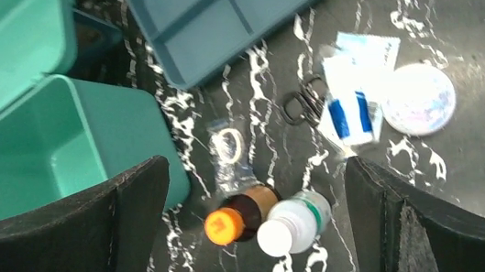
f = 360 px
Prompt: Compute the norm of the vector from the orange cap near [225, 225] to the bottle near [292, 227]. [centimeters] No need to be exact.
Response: 6 cm

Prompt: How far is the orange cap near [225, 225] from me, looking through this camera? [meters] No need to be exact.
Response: 0.30 m

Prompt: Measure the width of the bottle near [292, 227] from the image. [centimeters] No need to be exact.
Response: 4 cm

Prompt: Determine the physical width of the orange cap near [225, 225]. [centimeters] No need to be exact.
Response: 3 cm

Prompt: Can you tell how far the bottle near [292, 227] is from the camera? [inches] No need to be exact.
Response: 11 in

